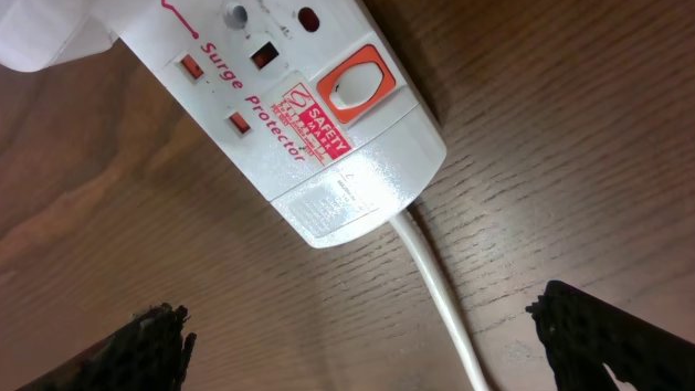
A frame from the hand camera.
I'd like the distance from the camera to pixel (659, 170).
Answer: 13.4 centimetres.
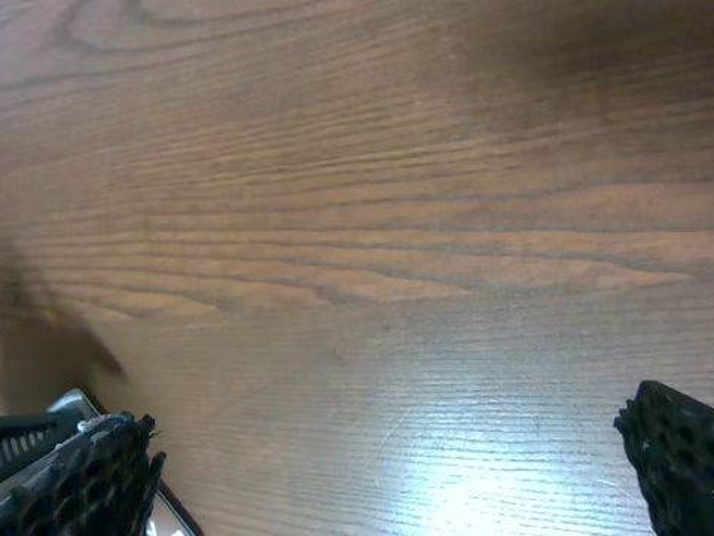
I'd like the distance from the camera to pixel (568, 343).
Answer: 25.4 centimetres.
